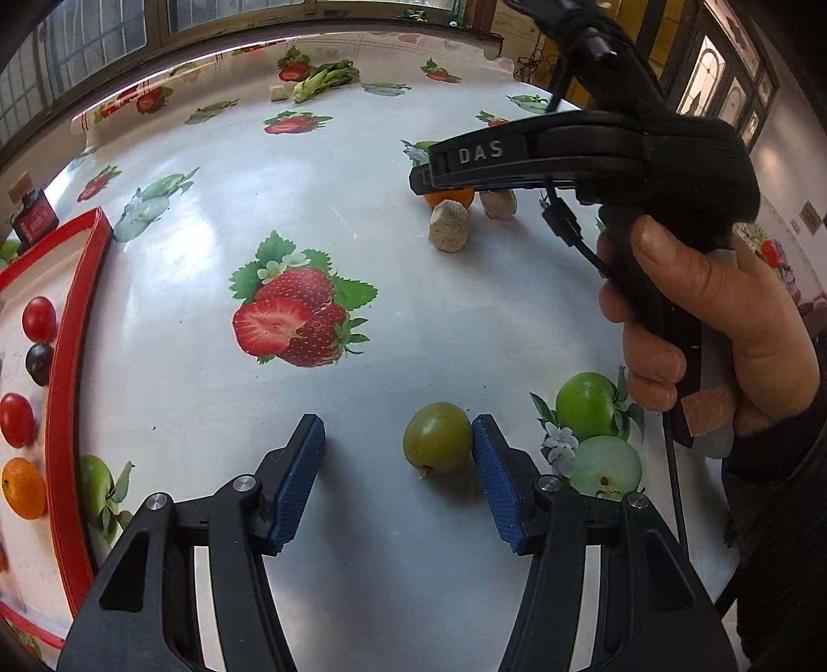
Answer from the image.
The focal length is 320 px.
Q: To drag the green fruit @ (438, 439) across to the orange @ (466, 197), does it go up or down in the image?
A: up
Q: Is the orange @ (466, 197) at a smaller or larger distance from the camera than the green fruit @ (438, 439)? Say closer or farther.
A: farther
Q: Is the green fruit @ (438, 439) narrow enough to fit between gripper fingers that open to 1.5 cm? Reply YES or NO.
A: NO
